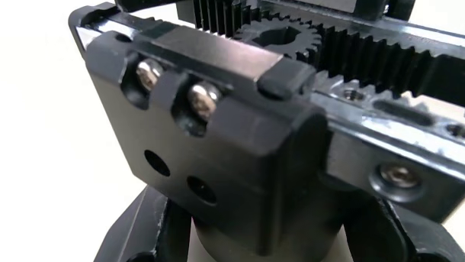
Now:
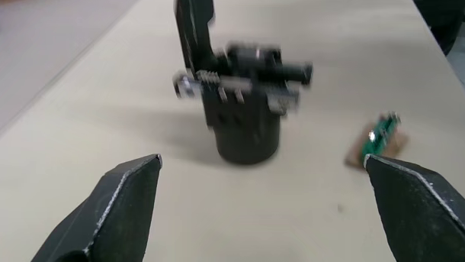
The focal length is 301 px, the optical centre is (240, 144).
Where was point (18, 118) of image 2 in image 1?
out of view
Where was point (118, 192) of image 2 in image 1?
on the gripper
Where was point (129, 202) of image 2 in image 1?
on the gripper
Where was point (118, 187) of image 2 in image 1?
on the gripper
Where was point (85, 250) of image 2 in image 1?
on the gripper
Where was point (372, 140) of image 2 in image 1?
out of view
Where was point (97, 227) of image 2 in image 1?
on the gripper
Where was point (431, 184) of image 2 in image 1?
on the gripper
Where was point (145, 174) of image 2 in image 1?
on the gripper
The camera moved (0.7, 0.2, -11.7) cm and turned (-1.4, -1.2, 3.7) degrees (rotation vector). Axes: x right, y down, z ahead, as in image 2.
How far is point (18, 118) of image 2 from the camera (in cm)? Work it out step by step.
Same point in image 1: out of view, so can't triangulate
Estimated depth ≈ 28.8 cm
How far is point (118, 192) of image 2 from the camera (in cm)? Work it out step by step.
Same point in image 1: it moves with the camera, so can't triangulate
Estimated depth ≈ 6.9 cm
